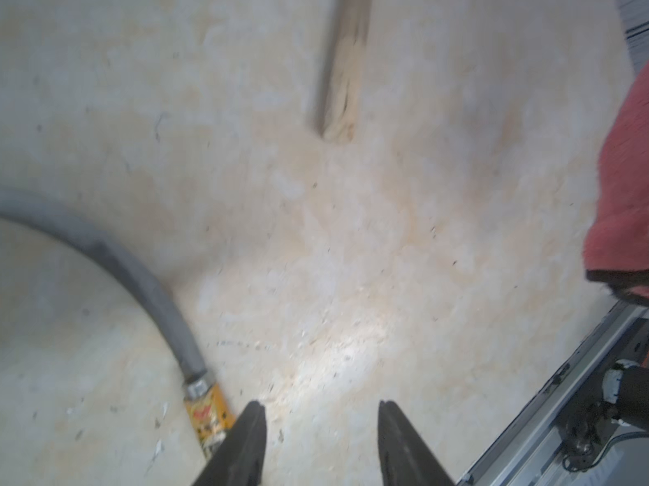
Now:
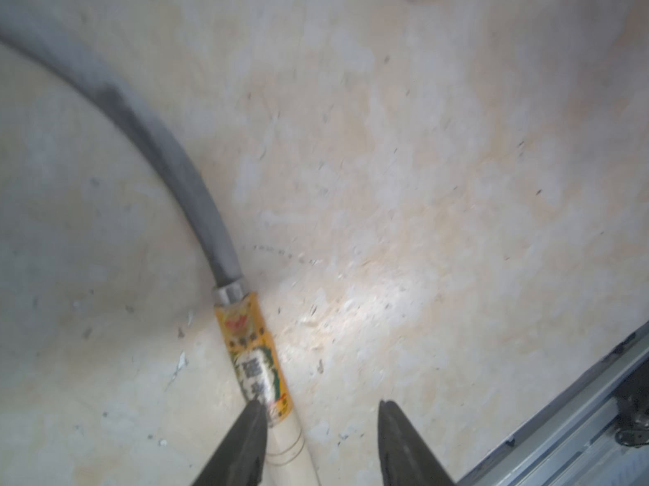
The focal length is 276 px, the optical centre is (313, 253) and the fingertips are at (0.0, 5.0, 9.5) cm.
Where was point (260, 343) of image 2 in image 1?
[223, 426]
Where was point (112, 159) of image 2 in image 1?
[99, 293]
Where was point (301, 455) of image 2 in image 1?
out of view
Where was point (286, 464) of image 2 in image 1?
out of view
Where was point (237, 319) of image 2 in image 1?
[203, 409]
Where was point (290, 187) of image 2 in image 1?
[245, 291]
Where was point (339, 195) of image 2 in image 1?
[285, 291]
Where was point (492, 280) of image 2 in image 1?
[425, 339]
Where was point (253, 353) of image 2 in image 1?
[218, 436]
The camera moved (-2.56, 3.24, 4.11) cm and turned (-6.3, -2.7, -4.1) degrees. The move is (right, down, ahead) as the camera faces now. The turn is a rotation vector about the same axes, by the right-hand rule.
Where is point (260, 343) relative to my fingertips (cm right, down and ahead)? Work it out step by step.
Match in image 1: (223, 426)
Lens distortion: small, but non-square pixels can throw off triangulation
Estimated depth ≈ 13.4 cm
Right of the camera ≈ -2.6 cm
Down from the camera ≈ 4.1 cm
Offset = (right, down, depth) - fingertips = (-2.6, 4.1, 13.4) - (0.0, 5.0, 9.5) = (-2.6, -0.9, 3.9) cm
Is that point where the fingertips would close? no
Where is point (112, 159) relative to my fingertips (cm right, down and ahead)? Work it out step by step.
Match in image 1: (99, 293)
Lens distortion: small, but non-square pixels can throw off triangulation
Estimated depth ≈ 11.6 cm
Right of the camera ≈ -8.5 cm
Down from the camera ≈ -3.7 cm
Offset = (right, down, depth) - fingertips = (-8.5, -3.7, 11.6) - (0.0, 5.0, 9.5) = (-8.5, -8.7, 2.1) cm
Is that point where the fingertips would close? no
